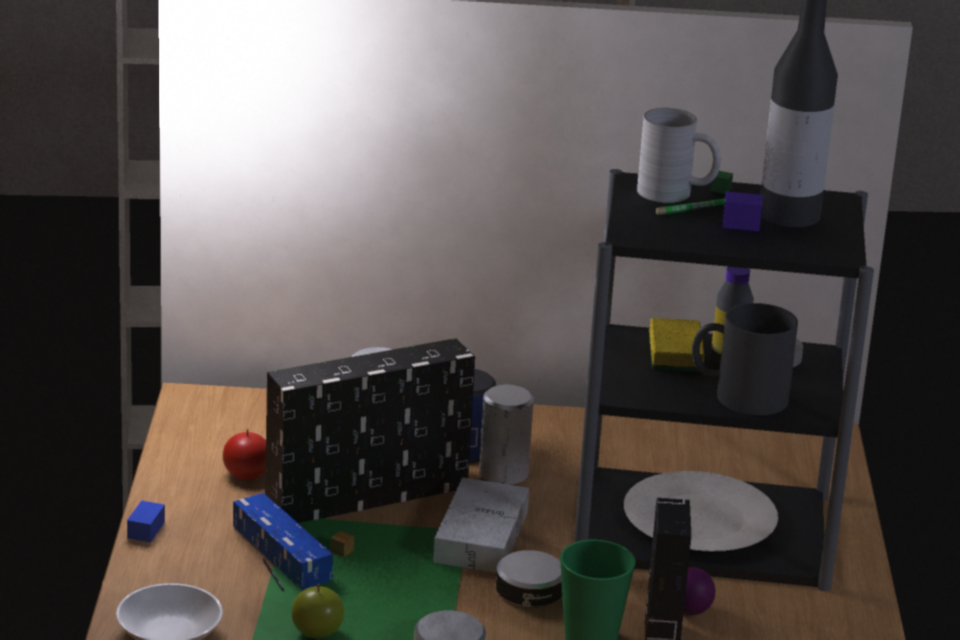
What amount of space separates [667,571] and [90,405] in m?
2.653

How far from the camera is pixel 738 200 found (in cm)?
302.9

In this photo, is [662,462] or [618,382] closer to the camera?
[618,382]

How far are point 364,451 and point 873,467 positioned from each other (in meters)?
2.304

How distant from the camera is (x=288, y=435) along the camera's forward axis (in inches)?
124.46

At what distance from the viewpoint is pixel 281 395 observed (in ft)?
10.300

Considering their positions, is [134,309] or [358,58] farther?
[134,309]

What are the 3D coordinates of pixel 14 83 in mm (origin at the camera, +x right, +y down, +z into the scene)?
(-1144, -581, 6191)

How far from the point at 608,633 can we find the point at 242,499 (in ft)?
1.708

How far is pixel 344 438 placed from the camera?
3203 mm

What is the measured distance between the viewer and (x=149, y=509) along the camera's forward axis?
3189mm

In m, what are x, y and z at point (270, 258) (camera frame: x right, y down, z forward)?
(-0.293, -0.086, 3.523)

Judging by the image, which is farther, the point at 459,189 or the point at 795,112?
the point at 459,189

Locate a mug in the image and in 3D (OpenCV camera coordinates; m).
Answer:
(753, 358), at (0.330, 0.046, 3.041)

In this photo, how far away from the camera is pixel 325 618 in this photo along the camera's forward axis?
296.4 centimetres

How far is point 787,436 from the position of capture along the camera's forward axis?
3502mm

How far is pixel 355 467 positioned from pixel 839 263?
27.10 inches

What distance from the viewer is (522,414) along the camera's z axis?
3293 millimetres
